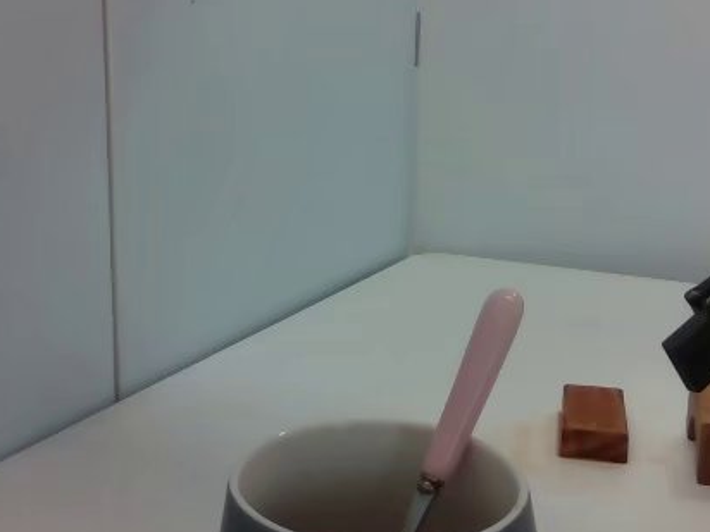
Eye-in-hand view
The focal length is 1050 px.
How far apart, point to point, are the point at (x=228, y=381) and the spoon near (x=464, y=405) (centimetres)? My estimate is 31.4 centimetres.
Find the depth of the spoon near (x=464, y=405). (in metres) The spoon near (x=464, y=405) sits about 0.294 metres away.
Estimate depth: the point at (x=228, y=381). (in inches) Roughly 23.2 inches.
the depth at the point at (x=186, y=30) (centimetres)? Estimated at 56.6 centimetres.
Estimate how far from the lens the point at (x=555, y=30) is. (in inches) Its depth is about 31.6 inches.
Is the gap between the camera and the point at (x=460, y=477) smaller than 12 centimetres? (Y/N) N.
